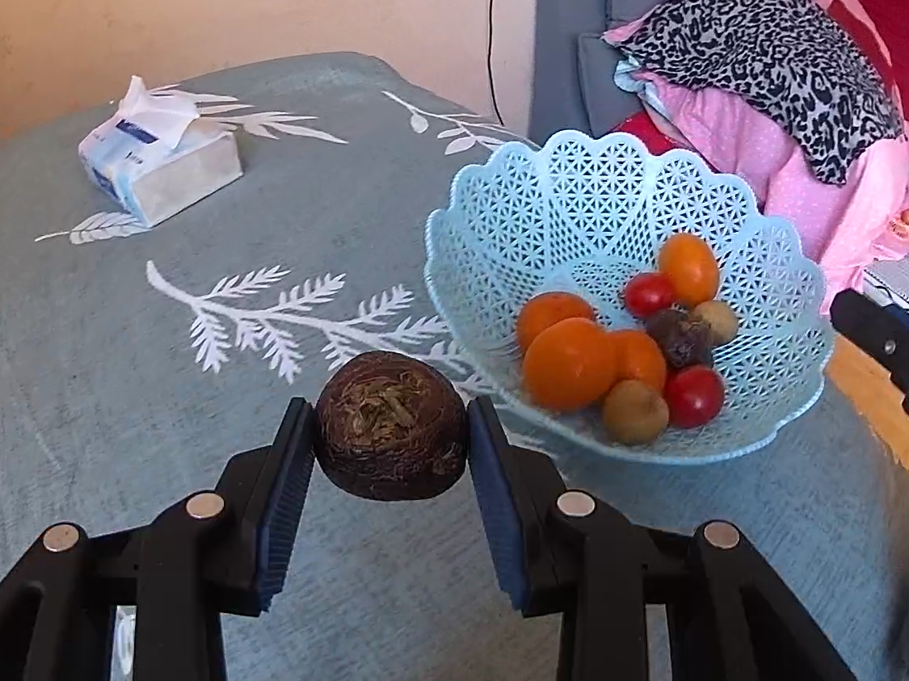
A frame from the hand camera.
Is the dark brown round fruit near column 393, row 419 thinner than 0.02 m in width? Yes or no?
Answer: no
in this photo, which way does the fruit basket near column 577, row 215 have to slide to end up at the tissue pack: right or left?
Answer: left
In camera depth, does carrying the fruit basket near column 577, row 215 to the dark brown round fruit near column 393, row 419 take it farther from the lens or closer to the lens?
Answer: closer
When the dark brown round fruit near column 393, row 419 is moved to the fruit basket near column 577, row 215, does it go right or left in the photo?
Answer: right
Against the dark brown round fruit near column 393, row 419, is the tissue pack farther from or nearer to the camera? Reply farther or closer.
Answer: farther
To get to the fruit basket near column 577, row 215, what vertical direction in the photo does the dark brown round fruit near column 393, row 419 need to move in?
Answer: up
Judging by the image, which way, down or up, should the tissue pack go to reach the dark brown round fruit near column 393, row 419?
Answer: down
